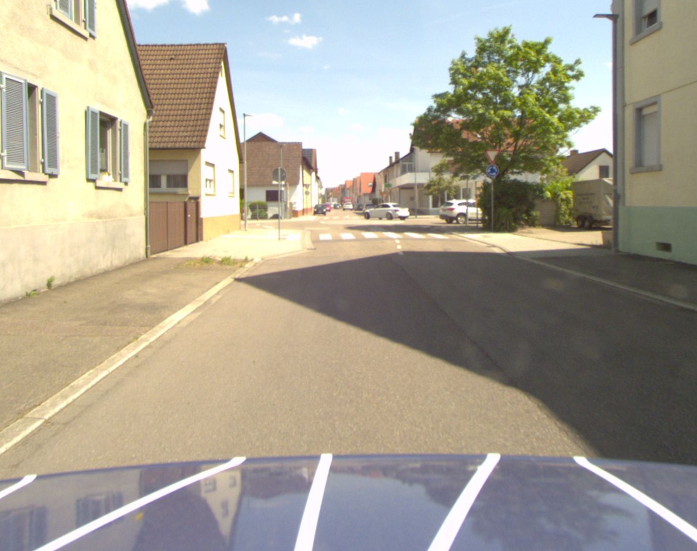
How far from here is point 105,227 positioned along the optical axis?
10.6m

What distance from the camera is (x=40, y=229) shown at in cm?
822

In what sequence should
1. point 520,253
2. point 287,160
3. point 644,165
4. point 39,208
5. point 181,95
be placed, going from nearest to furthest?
point 39,208 → point 644,165 → point 520,253 → point 181,95 → point 287,160

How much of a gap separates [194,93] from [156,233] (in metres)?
8.65

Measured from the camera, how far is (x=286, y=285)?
32.9 ft

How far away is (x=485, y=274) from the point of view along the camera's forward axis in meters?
11.3

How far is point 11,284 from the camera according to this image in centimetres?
751

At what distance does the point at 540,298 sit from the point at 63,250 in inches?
336

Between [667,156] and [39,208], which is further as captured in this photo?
[667,156]

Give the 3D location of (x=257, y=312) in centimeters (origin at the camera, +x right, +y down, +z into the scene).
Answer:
(-144, 53, 771)

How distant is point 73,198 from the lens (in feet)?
30.1

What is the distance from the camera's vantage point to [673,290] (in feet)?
29.7

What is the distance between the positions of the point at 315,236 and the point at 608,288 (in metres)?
15.6

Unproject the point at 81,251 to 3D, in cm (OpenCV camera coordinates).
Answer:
(-531, -51, 953)

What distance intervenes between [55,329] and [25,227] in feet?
7.47

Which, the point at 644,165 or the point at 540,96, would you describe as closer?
the point at 644,165

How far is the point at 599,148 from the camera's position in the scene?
4822cm

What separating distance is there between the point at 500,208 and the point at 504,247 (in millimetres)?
8332

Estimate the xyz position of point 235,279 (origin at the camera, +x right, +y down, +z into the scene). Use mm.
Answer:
(-2483, 36, 10733)

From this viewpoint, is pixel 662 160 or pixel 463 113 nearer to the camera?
pixel 662 160

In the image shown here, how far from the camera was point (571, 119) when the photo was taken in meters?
23.9

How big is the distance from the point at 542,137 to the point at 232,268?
22.4 metres

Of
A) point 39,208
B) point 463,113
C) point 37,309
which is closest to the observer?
point 37,309
